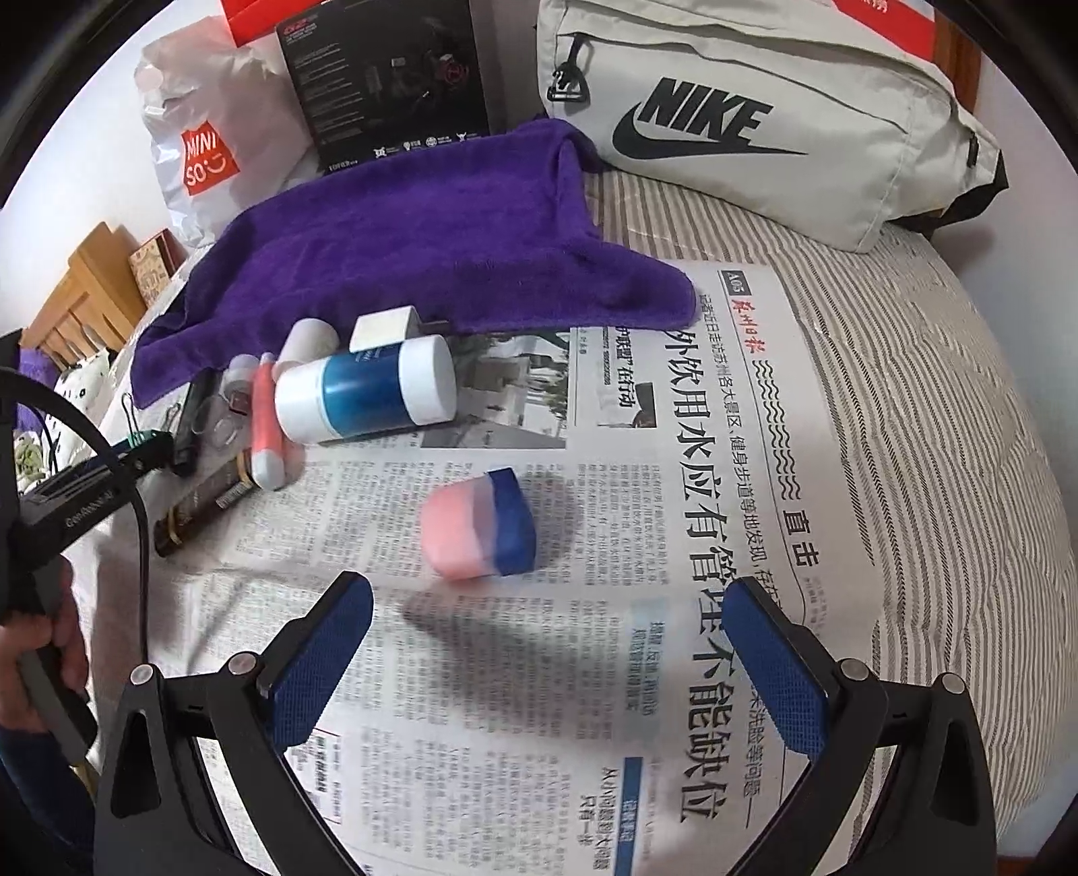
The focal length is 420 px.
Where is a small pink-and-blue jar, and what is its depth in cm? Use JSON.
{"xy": [479, 526], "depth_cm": 12.6}
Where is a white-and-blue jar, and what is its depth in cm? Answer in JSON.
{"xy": [368, 391], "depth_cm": 14.7}
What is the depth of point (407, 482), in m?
0.159
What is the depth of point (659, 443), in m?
0.157
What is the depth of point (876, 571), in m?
0.121
